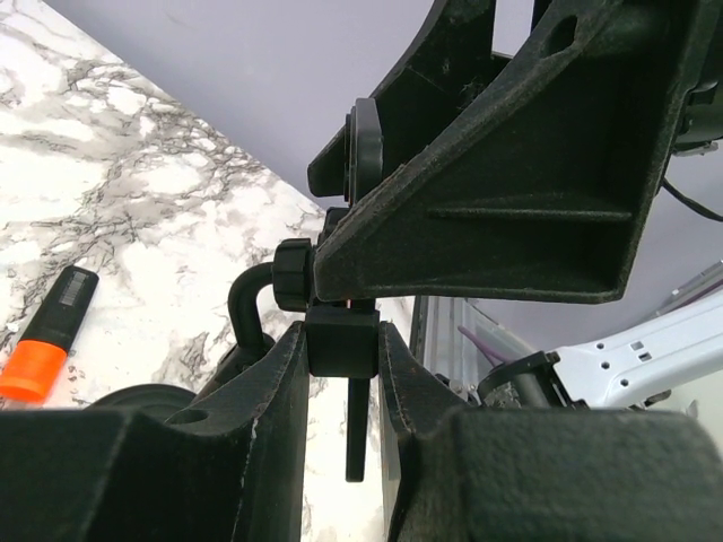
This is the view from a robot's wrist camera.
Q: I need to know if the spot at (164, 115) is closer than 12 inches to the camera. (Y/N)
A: N.
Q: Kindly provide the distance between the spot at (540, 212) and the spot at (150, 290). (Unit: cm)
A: 34.1 centimetres.
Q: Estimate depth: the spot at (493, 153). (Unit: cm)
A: 10.5 centimetres.
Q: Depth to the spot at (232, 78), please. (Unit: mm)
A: 576 millimetres.
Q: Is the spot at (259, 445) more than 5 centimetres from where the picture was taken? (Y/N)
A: Y.
